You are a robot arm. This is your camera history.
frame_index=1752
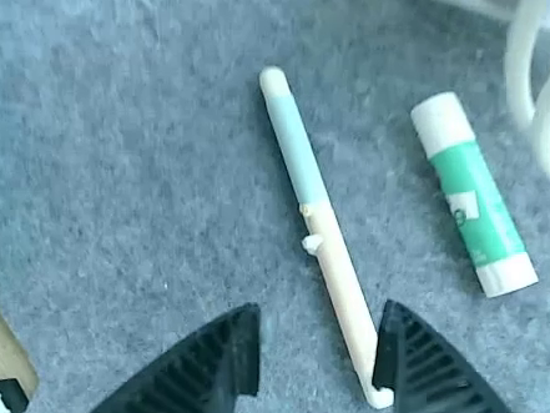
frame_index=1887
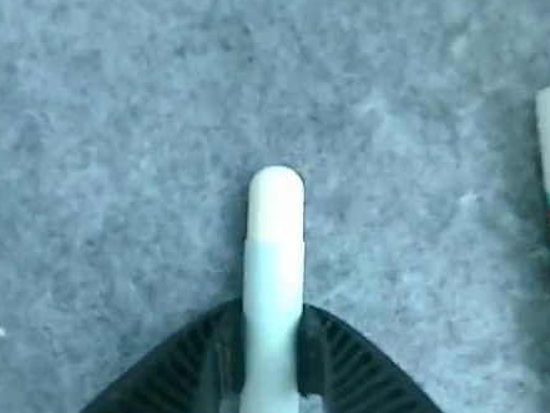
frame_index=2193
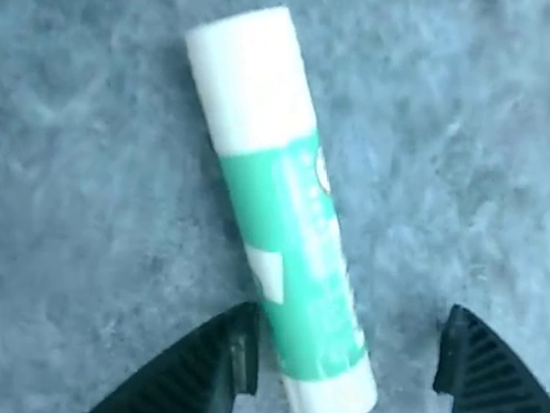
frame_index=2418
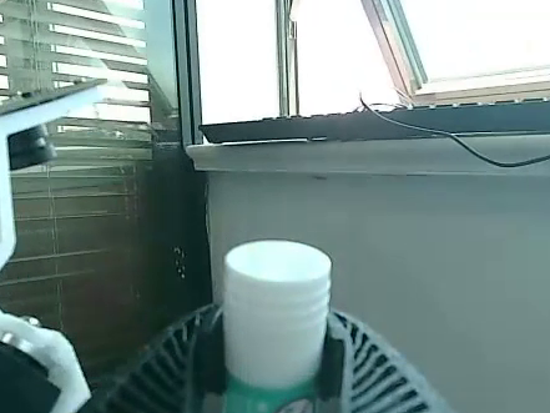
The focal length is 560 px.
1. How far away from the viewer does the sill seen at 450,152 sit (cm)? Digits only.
43
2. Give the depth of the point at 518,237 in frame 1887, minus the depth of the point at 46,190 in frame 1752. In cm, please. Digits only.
-11
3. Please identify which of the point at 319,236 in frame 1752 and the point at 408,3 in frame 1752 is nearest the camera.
point at 319,236 in frame 1752
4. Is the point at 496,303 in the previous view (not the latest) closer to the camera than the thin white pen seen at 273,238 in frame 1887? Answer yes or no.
no
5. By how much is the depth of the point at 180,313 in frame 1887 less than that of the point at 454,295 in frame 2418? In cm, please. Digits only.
37
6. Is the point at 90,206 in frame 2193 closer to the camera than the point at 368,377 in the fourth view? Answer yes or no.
no
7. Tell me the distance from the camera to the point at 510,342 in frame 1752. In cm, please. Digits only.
21
